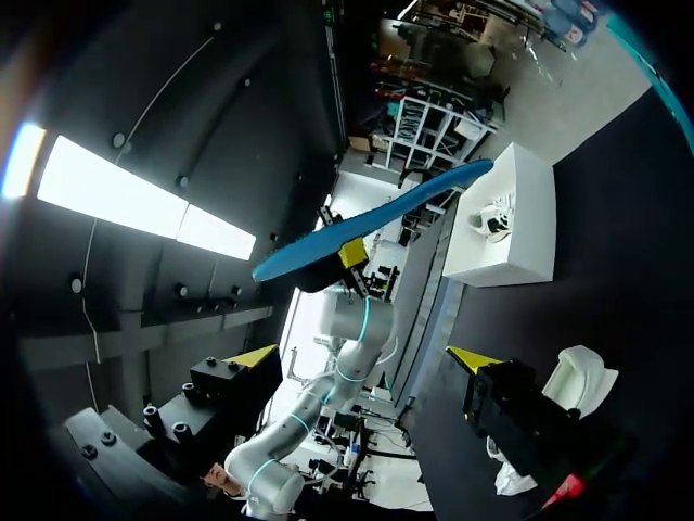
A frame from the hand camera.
Q: What's the z-distance of the shoe at (498,221) from the camera in m?
A: 0.57
Q: From the camera's point of view, how much farther is the spot at (196,217) than the insole at (369,223) in m?
A: 1.17
Q: how far away is the spot at (464,344) from the camera in this shot
(in m)
A: 0.68
Q: What's the range from the camera to the spot at (190,231) in m?
A: 1.33
Q: Give me the depth of the spot at (395,287). (in m)
A: 3.89
Q: Where along the depth axis is the spot at (419,213), counting from the camera in m?
A: 3.49
